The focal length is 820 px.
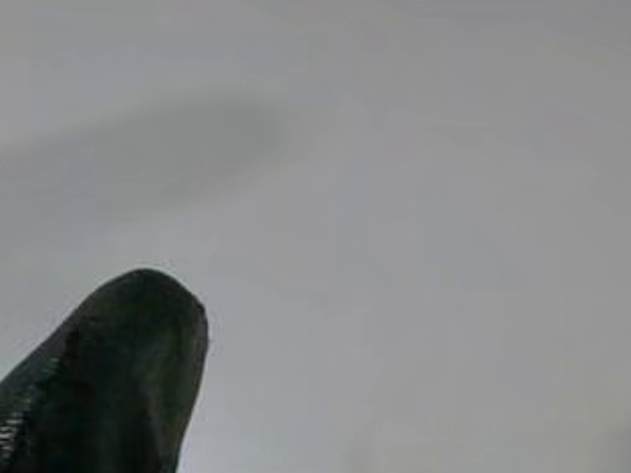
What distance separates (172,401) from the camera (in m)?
0.09

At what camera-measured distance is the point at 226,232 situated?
0.986ft

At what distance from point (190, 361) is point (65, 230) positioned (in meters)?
0.22

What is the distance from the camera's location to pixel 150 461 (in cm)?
8.3

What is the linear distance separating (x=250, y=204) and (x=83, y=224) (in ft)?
0.20

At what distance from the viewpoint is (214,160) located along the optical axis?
341 mm

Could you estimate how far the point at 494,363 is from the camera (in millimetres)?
238

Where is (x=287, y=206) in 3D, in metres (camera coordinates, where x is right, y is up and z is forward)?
(-0.010, 0.011, 0.311)

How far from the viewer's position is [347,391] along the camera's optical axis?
0.23 metres

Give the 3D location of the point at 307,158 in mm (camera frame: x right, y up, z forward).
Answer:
(-3, 32, 338)

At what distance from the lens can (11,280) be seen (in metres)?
0.29

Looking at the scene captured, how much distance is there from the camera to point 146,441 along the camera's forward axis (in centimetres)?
8.3

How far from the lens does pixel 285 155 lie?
13.41 inches

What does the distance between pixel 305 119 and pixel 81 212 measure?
4.08 inches

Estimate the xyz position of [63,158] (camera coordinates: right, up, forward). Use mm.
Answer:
(-102, 32, 350)
